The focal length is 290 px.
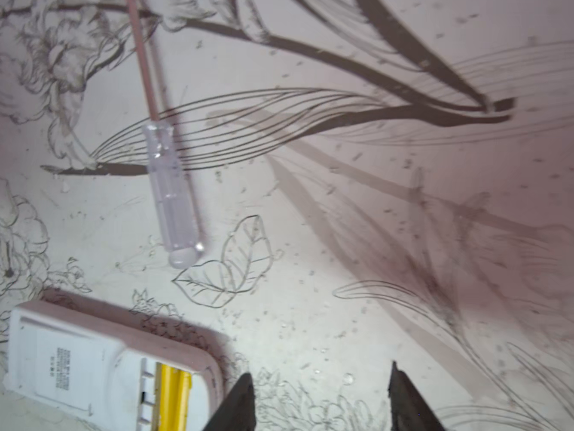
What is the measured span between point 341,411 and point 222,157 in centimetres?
14.3

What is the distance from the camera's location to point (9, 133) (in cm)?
22.0

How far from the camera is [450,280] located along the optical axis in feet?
0.421

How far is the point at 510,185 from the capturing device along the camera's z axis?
0.119 metres

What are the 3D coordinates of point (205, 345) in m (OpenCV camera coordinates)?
(-0.046, 0.072, 0.176)

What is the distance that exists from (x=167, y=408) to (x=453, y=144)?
0.648 ft

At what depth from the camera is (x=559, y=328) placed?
0.373 ft

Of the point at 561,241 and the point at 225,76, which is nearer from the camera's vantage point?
the point at 561,241

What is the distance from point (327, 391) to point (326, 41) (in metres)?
0.168

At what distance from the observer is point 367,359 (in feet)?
0.469

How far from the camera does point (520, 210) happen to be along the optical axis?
0.118 metres

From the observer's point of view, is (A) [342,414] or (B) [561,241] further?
(A) [342,414]

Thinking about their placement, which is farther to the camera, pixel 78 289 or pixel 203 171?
pixel 78 289

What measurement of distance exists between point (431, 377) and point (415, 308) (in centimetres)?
3.2

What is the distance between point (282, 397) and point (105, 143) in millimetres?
176

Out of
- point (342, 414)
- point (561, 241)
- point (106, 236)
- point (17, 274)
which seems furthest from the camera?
point (17, 274)

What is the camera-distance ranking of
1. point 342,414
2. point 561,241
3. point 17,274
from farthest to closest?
1. point 17,274
2. point 342,414
3. point 561,241

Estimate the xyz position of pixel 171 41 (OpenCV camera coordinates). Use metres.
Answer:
(-0.063, -0.091, 0.176)

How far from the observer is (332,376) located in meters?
0.150

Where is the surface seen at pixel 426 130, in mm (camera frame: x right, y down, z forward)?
(66, -37, 130)

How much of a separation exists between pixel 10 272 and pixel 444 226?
0.930ft

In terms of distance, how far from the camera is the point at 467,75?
0.407ft

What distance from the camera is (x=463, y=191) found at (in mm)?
126
